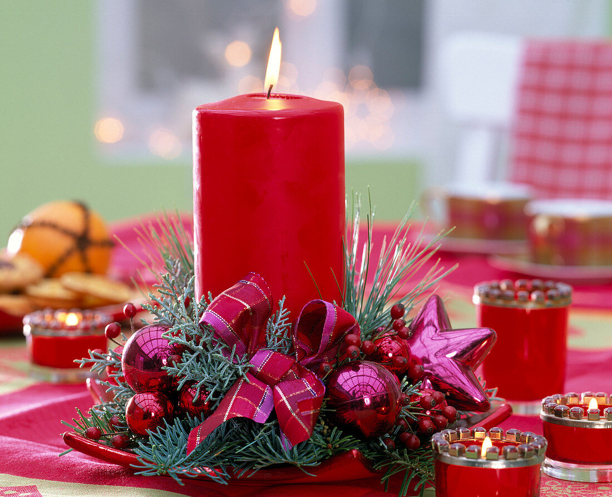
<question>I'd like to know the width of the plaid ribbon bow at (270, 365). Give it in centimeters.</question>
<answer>7 cm</answer>
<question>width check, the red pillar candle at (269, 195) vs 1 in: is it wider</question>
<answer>Yes</answer>
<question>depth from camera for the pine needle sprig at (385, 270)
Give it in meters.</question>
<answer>0.67 m</answer>
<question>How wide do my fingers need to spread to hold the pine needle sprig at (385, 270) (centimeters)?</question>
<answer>5 cm</answer>
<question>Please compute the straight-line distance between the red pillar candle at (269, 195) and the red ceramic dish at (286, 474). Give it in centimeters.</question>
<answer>14 cm</answer>
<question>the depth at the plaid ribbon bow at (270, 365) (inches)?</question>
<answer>23 in</answer>
